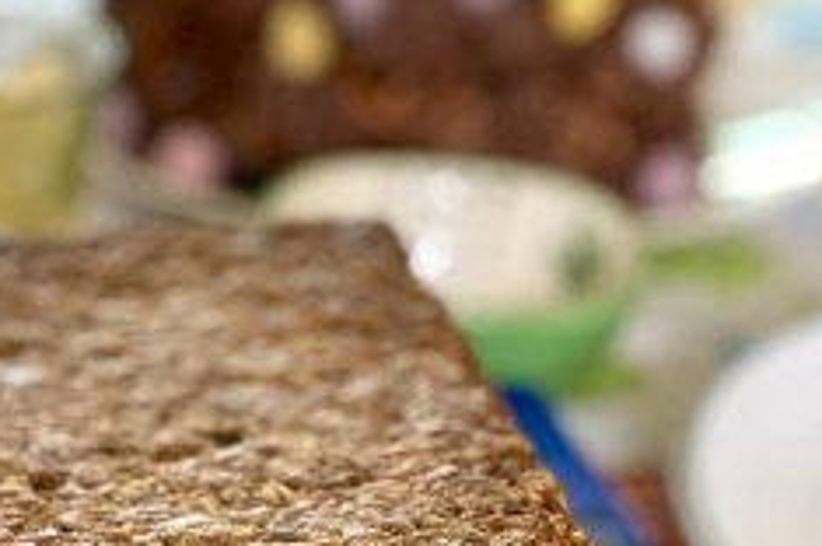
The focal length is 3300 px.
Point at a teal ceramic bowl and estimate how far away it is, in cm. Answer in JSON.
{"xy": [491, 250], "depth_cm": 100.9}
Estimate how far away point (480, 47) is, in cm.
106.0
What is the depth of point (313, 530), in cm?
68.2
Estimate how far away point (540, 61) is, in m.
1.062
